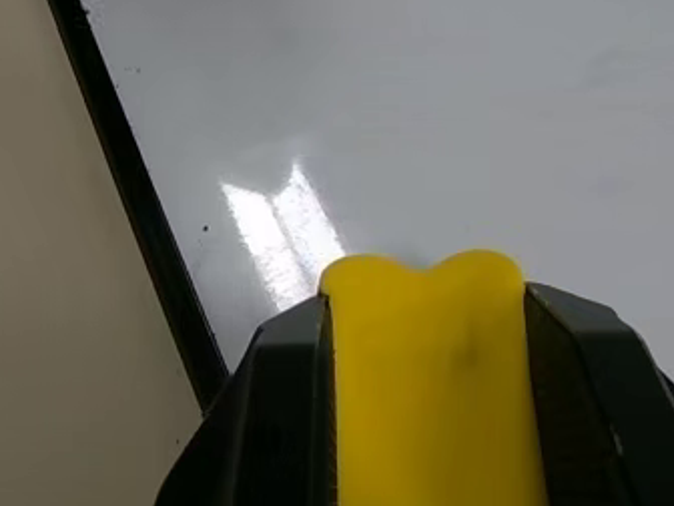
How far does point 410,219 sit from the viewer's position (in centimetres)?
12.0

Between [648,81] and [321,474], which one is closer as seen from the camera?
[321,474]

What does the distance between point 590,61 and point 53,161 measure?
0.294 ft

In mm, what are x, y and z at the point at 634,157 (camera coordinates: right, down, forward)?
(49, -16, 128)

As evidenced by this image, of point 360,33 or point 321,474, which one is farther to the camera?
point 360,33

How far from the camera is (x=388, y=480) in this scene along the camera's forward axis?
0.281 ft

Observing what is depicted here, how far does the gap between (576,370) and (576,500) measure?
0.012m

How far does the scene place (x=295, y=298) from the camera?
112 mm

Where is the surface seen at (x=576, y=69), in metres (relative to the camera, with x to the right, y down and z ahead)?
(0.041, -0.031, 0.134)

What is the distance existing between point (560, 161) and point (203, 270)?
59 mm

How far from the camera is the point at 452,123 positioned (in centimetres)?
12.8

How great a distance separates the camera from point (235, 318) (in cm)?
11.0

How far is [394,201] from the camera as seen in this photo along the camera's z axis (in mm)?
121

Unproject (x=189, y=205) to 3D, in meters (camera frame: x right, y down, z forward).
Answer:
(-0.022, -0.007, 0.117)

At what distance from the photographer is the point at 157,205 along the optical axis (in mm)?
117

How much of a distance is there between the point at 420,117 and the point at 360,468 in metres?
0.062

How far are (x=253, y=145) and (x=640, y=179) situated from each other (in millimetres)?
62

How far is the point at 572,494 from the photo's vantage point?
0.075m

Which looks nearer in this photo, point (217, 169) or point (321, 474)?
point (321, 474)

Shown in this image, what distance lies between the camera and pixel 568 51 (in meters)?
0.135
